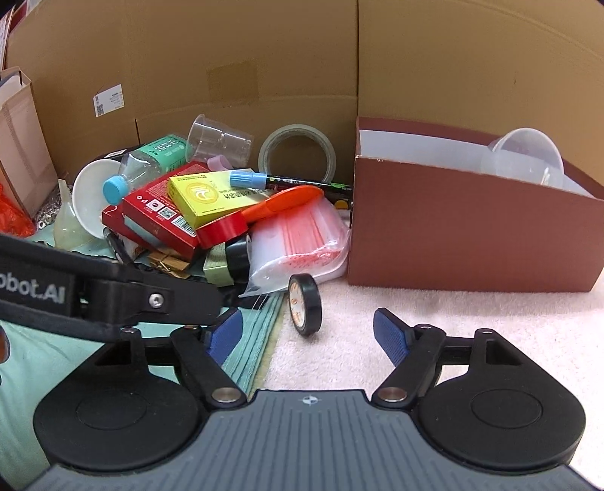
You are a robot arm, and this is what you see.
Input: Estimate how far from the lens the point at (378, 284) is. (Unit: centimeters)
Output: 22.3 cm
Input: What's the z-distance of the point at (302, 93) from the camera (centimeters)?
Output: 31.7 cm
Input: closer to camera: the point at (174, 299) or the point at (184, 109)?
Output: the point at (174, 299)
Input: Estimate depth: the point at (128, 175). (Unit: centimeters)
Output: 25.7 cm
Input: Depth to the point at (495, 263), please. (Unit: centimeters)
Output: 19.4 cm
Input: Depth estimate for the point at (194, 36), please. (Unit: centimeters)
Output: 27.8 cm
